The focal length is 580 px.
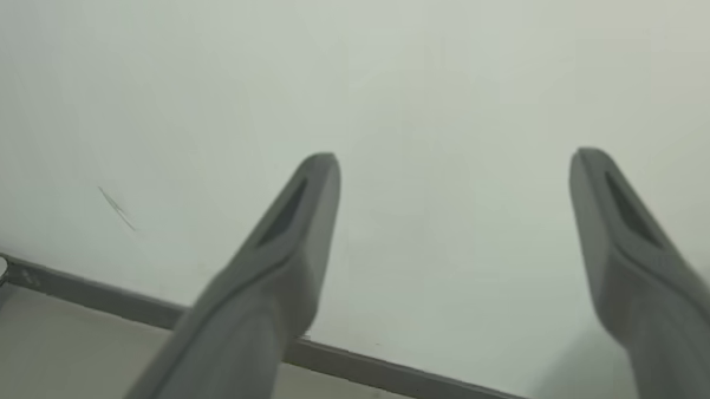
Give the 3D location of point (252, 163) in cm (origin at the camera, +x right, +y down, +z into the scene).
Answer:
(-8.7, -3.2, 51.9)

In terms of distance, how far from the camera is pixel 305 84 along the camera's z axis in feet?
1.468

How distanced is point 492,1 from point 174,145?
31.7 cm

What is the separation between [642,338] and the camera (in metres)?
0.075

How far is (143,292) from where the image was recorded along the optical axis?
702 millimetres

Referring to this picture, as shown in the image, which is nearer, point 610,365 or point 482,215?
point 482,215

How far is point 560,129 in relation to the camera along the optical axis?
1.283ft

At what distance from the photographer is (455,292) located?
21.01 inches

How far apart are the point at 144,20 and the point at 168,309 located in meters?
0.356

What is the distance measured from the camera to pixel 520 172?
0.427 m

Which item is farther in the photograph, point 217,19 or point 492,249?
point 492,249

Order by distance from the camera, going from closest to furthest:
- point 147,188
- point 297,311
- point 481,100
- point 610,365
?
point 297,311, point 481,100, point 610,365, point 147,188

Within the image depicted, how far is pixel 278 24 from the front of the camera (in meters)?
0.423

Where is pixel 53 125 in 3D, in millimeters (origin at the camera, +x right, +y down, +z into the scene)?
(-280, -71, 576)

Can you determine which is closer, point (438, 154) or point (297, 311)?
point (297, 311)

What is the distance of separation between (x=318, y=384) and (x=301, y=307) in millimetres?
611

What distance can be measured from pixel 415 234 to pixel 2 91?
1.329ft

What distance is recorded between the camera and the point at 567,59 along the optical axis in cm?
35.8

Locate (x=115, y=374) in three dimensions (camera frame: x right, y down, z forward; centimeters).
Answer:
(-25.5, 18.7, 68.0)

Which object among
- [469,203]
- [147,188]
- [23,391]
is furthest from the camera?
[23,391]

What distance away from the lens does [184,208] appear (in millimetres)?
586

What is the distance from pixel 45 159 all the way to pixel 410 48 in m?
0.410

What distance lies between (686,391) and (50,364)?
743mm
